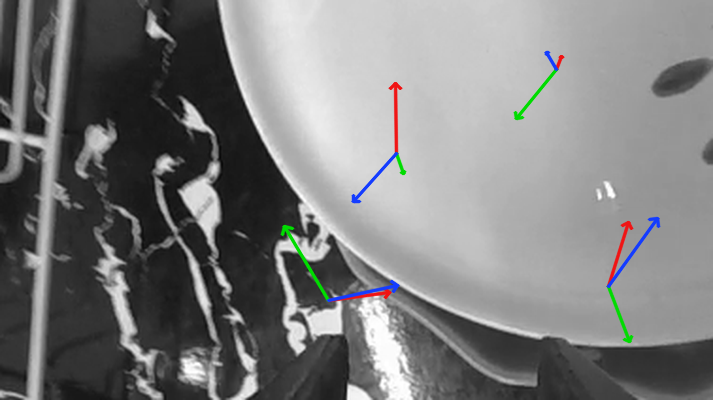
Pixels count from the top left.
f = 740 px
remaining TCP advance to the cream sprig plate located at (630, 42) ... 0.077 m
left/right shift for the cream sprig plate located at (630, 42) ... right: 0.047 m
